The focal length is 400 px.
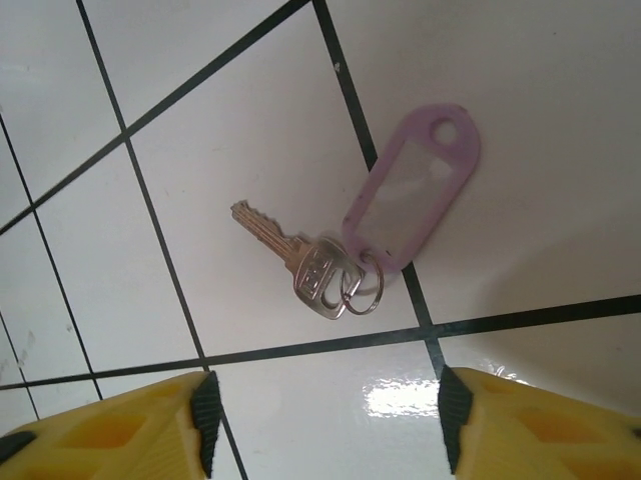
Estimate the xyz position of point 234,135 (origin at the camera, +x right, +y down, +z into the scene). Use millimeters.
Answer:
(-29, -36, 132)

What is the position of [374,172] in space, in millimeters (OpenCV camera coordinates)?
(15, -20, 109)

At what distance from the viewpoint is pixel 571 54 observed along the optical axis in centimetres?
8.1

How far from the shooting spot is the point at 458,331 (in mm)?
106

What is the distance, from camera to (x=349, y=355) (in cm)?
12.6

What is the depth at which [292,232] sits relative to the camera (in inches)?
5.04

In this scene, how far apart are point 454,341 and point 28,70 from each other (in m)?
0.23

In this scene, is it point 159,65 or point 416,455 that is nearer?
point 416,455

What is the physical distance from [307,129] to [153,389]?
0.08 m

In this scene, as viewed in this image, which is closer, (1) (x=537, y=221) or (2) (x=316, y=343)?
(1) (x=537, y=221)

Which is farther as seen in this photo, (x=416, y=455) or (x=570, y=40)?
(x=416, y=455)

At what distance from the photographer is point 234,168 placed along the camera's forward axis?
13.5 cm

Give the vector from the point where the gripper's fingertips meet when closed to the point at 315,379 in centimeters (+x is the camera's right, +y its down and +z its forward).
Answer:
(-0.4, 1.2, 4.2)

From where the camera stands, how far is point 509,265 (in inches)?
3.76

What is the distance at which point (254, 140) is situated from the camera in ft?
0.42

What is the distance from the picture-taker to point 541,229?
90 mm

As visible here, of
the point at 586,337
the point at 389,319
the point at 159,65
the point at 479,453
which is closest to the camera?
the point at 479,453

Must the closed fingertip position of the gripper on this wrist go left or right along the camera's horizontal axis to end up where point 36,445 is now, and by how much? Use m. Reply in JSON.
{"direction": "left", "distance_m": 0.046}

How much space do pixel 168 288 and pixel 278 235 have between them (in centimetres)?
6.7

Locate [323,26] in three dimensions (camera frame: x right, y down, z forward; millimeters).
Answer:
(1, -60, 109)

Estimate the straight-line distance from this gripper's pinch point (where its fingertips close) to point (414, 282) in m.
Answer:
0.04

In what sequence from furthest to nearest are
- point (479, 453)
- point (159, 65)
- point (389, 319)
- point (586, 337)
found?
point (159, 65) > point (389, 319) > point (586, 337) > point (479, 453)

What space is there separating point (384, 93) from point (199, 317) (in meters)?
0.11

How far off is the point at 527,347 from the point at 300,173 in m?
0.08

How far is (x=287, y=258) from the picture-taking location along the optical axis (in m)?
0.13

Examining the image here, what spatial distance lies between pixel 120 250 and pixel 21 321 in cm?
13.8

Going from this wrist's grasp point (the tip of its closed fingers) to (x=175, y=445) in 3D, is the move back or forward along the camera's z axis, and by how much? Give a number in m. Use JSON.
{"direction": "back", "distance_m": 0.026}
